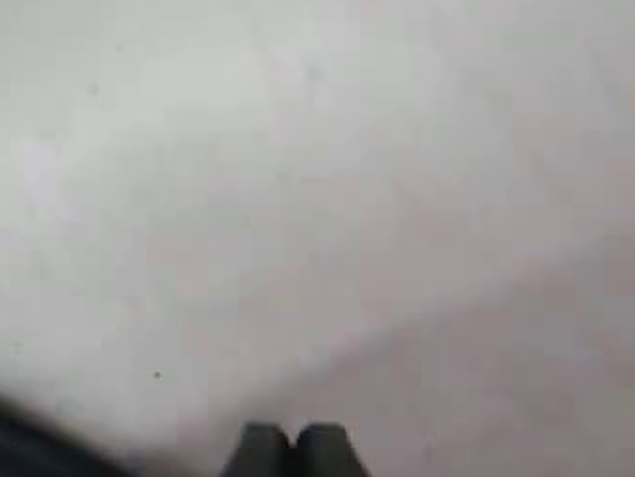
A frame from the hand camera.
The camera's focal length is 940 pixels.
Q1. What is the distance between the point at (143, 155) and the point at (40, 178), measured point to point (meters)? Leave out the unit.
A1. 0.018

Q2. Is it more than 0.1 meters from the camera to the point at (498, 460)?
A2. Yep.

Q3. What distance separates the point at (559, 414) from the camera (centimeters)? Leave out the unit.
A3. 17.2

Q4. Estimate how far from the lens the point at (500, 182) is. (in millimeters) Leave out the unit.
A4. 167

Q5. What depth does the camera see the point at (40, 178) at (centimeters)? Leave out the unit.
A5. 16.0

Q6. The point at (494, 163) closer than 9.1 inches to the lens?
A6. Yep.

